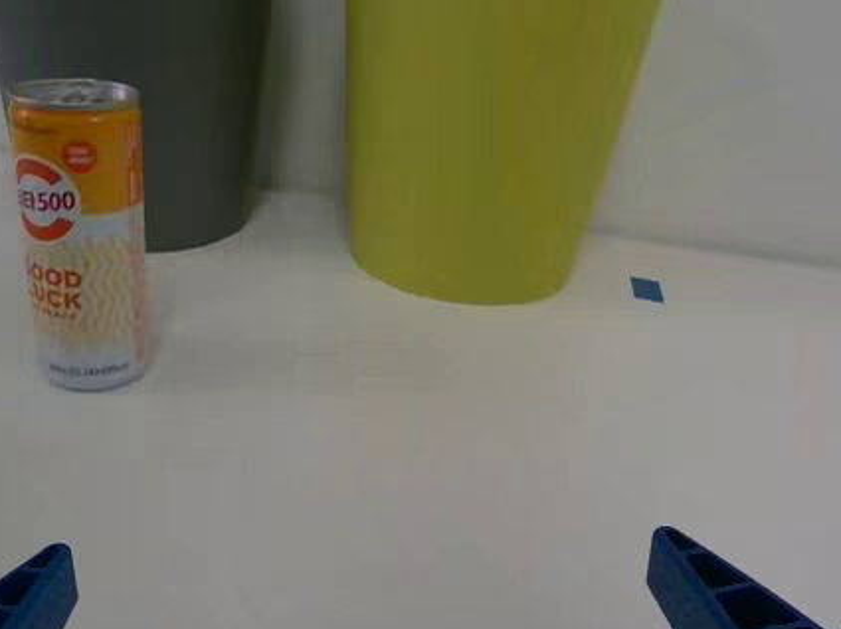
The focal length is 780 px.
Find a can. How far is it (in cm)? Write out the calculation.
Location: (80, 202)
Endpoints: (74, 79), (81, 387)
Size in pixels = √((81 − 74)² + (387 − 79)²) = 308 px
Physical size ≈ 13.8 cm
Depth = focal length × physical size ÷ size in pixels = 780 × 13.8 ÷ 308 = 34.9 cm
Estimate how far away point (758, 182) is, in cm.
59.5
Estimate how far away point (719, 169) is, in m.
0.595
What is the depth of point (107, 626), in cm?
24.8
